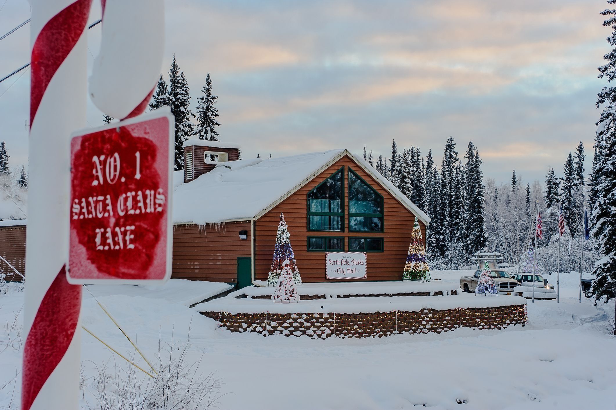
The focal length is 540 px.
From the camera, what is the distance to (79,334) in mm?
2158

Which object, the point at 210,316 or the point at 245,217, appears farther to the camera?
the point at 245,217

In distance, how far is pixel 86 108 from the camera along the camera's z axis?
216cm

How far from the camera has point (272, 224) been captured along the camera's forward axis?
1991 cm

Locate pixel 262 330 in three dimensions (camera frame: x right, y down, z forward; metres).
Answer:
(-1.26, 3.49, 15.15)

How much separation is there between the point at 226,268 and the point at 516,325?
34.3 feet

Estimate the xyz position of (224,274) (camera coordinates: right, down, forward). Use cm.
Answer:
(-312, 261, 2042)

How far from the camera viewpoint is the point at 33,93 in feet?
6.88

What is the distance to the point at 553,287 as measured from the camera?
29.2m

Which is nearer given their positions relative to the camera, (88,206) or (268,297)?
(88,206)

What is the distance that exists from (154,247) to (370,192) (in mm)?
21126

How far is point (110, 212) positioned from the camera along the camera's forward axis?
6.04ft

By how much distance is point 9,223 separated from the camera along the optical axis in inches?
1055

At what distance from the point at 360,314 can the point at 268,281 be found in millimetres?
4301

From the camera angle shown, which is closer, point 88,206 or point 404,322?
point 88,206

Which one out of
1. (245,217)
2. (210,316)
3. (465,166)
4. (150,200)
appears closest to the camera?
(150,200)

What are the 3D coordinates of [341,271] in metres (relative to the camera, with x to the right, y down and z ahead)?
(1.33, 2.62, 21.41)

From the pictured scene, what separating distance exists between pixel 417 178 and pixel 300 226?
4374 cm

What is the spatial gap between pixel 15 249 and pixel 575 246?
4123cm

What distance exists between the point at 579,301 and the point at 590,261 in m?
20.8

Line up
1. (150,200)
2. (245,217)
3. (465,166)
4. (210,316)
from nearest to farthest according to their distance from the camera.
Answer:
(150,200)
(210,316)
(245,217)
(465,166)

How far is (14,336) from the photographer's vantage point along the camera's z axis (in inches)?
337

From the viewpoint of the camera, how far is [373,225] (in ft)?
73.6
